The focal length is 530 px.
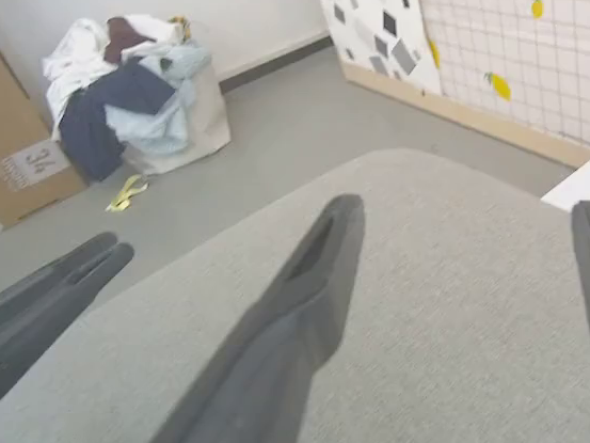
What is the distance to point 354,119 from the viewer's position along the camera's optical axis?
5.368 feet

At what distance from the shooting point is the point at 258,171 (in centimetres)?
155.8

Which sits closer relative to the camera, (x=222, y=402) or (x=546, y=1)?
(x=222, y=402)

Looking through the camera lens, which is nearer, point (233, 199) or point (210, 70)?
point (233, 199)

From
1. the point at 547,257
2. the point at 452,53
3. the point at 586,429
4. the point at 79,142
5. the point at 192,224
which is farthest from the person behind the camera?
the point at 79,142

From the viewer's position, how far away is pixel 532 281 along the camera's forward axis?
1.290ft

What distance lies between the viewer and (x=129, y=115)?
5.272 ft

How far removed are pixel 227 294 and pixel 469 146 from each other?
3.023 feet

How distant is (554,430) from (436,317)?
123mm

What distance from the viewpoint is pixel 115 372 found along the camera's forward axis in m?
0.504

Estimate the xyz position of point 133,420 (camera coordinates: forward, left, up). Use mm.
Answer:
(451, 112, -145)

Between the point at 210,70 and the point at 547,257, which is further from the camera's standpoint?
the point at 210,70

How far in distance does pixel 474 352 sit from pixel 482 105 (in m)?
0.990

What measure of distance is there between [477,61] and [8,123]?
4.273 ft

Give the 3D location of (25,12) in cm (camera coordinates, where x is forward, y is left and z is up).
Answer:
(174.9, 77.5, 62.1)

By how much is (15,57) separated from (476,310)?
5.832 ft

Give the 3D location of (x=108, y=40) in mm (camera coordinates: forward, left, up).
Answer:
(1751, 548, 552)

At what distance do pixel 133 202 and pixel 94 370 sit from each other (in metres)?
1.197

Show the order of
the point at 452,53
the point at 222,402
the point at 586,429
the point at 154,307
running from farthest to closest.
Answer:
the point at 452,53 > the point at 154,307 > the point at 586,429 > the point at 222,402

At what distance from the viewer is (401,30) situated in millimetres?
1362

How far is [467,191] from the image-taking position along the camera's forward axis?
52.6cm

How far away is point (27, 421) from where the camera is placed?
50.7 cm

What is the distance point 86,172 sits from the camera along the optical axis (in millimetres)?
1749
